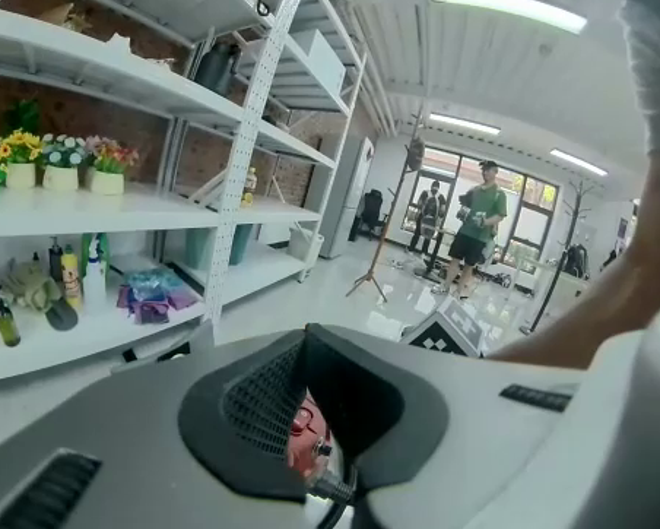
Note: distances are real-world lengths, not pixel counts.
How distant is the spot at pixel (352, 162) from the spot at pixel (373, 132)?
approximately 267.9 centimetres
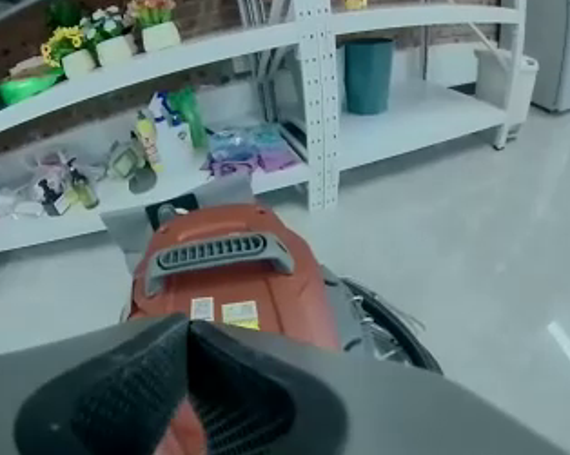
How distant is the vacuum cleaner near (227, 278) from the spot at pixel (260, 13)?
approximately 120.6 centimetres
